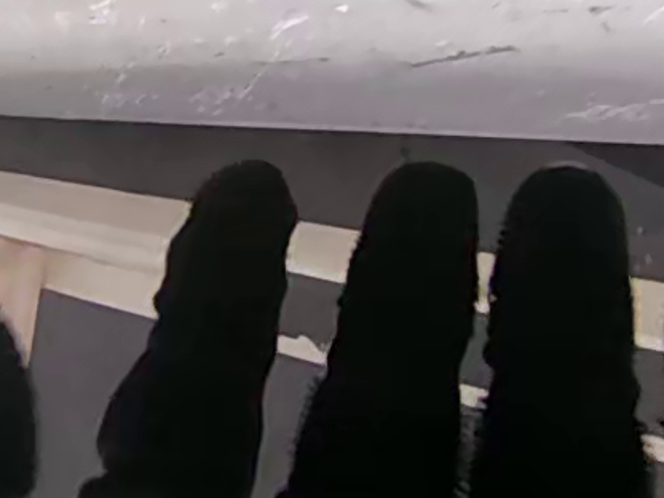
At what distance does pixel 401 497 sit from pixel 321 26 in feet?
1.06

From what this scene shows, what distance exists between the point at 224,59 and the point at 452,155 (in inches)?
6.49

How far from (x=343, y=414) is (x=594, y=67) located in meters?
0.33

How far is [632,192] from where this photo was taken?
513 millimetres

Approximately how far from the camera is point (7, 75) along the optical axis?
0.61 metres

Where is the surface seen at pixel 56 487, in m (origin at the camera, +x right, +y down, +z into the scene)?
(-0.236, 0.203, 0.734)

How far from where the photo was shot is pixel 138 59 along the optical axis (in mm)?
515

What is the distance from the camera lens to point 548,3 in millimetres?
336

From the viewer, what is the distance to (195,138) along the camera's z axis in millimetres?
679

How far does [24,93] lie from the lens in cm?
66.6

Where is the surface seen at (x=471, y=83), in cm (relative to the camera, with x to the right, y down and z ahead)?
(7.1, -8.7, 46.0)

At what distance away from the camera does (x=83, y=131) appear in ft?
2.43

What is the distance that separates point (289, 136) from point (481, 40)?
0.862 ft

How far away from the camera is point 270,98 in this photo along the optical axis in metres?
0.56

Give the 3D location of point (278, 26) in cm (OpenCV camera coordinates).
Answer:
(-2.6, -10.7, 41.3)

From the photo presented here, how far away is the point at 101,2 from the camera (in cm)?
41.9
